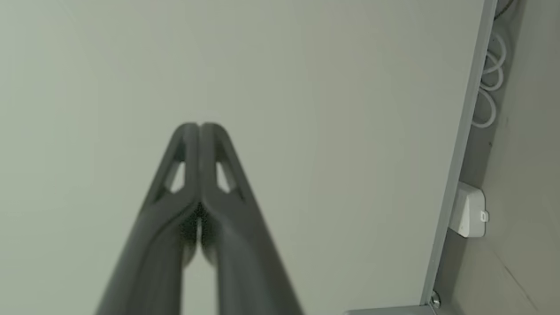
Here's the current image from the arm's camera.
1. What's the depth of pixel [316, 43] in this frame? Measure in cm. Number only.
66.4
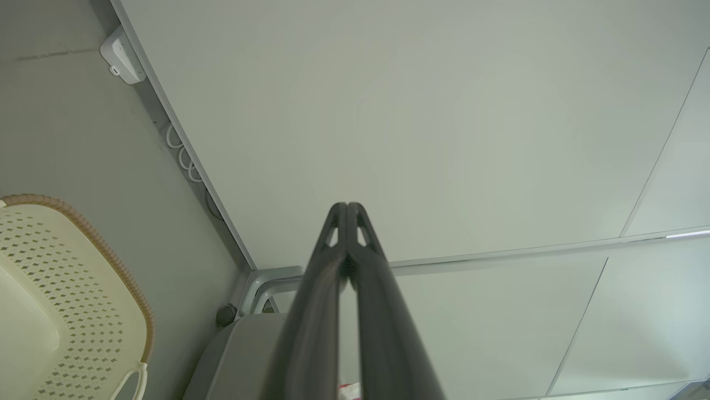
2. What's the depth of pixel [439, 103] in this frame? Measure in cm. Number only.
60.0
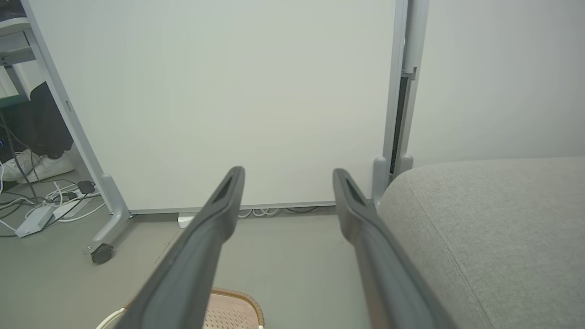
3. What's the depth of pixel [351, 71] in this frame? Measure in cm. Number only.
58.7
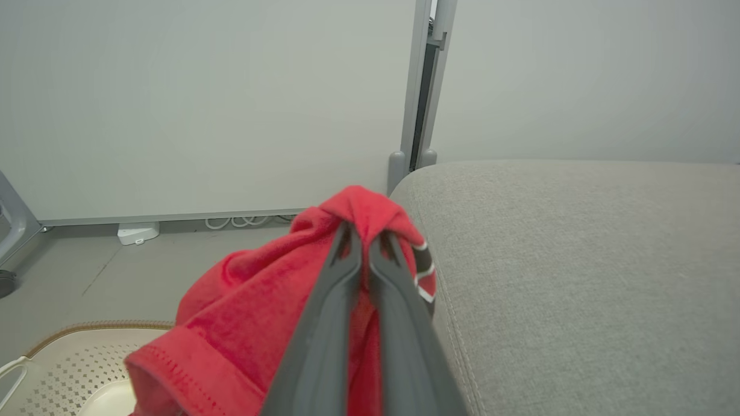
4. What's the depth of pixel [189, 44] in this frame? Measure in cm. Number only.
52.5
